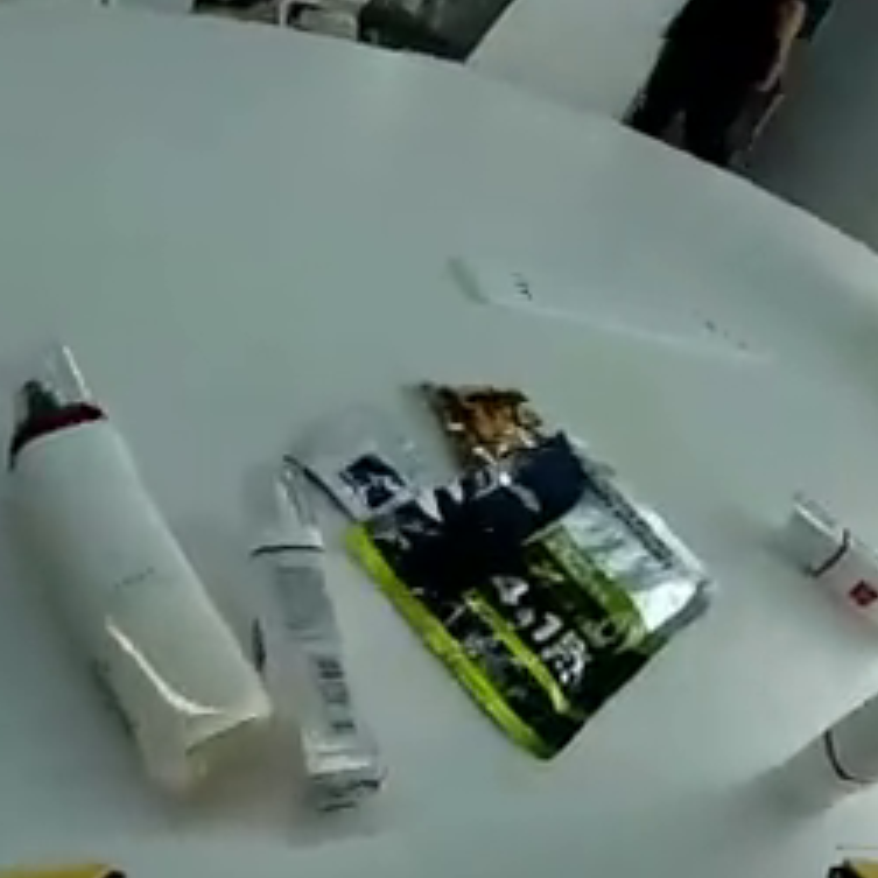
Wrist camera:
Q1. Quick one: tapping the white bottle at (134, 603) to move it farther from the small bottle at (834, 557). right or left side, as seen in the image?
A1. Right

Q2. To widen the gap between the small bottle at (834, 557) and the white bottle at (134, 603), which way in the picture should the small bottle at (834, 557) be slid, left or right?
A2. Right

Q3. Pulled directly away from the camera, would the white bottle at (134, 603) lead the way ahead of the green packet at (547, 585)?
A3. No

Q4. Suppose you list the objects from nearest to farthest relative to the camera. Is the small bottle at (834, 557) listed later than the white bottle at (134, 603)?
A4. Yes

